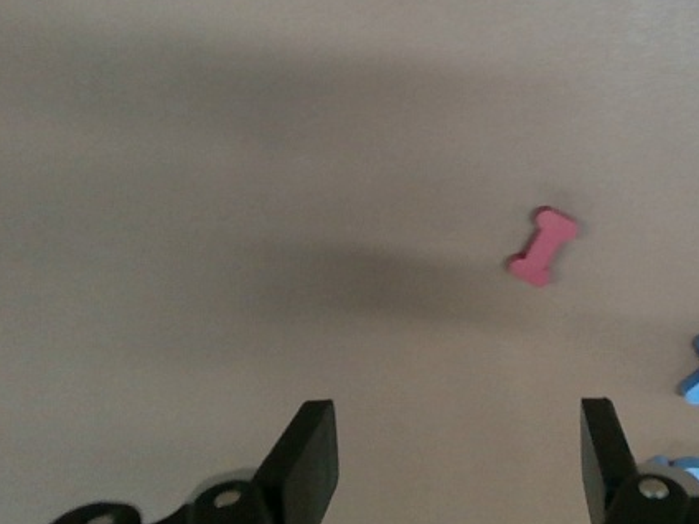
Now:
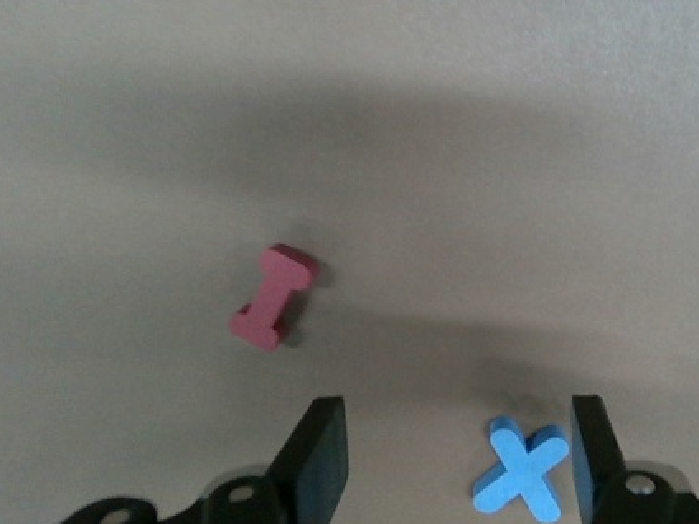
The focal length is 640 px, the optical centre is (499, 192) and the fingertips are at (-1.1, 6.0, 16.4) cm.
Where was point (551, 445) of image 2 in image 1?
out of view
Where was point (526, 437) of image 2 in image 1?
out of view
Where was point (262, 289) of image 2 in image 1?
[538, 240]
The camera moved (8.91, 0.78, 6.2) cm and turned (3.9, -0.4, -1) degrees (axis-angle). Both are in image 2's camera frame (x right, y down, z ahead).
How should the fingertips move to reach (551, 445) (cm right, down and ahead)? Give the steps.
Same point in image 1: out of view, so can't triangulate
Depth ≈ 20.1 cm
Right of the camera = (x - centre x) × depth / focal length = (551 - 499) × 20.1 / 640 = 1.6 cm
Down from the camera = (y - centre y) × depth / focal length = (445 - 192) × 20.1 / 640 = 7.9 cm
From the fingertips = (right, down, depth) - fingertips = (1.6, 7.9, 20.1) - (-1.1, 6.0, 16.4) = (2.7, 1.9, 3.7) cm
Would closing now pinch that exact spot? no
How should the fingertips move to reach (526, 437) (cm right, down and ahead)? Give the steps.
Same point in image 1: out of view, so can't triangulate
Depth ≈ 20.8 cm
Right of the camera = (x - centre x) × depth / focal length = (526 - 499) × 20.8 / 640 = 0.9 cm
Down from the camera = (y - centre y) × depth / focal length = (437 - 192) × 20.8 / 640 = 8.0 cm
From the fingertips = (right, down, depth) - fingertips = (0.9, 8.0, 20.8) - (-1.1, 6.0, 16.4) = (2.0, 2.0, 4.4) cm
Would closing now pinch that exact spot? no
